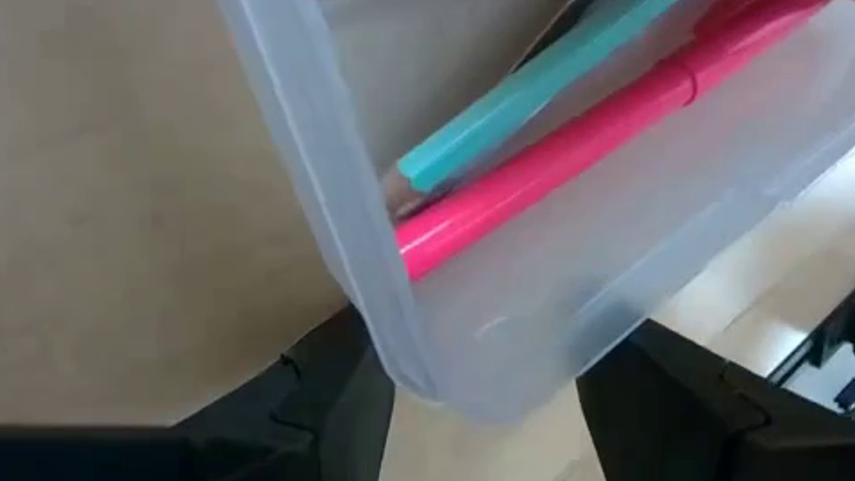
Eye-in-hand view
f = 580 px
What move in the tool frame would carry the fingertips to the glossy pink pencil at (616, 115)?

right by 2.1 centimetres, up by 3.7 centimetres, forward by 0.8 centimetres

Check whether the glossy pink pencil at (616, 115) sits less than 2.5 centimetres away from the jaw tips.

no

